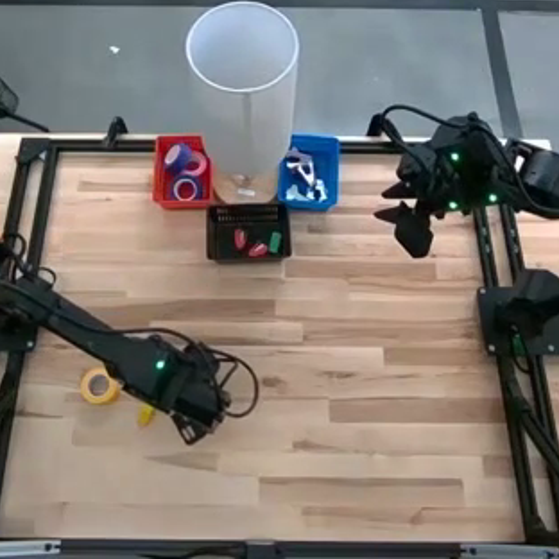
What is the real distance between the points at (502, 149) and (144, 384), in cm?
54.8
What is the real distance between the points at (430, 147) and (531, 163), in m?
0.177
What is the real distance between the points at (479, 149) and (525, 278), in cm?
31.9
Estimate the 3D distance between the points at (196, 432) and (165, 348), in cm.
20.0
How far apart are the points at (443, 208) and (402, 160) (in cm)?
9.0
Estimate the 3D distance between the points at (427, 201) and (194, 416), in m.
0.445
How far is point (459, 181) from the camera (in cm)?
77.6
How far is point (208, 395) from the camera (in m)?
0.775
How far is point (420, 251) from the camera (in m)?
0.802
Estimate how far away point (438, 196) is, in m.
0.800
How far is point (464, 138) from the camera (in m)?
0.705
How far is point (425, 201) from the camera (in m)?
0.817
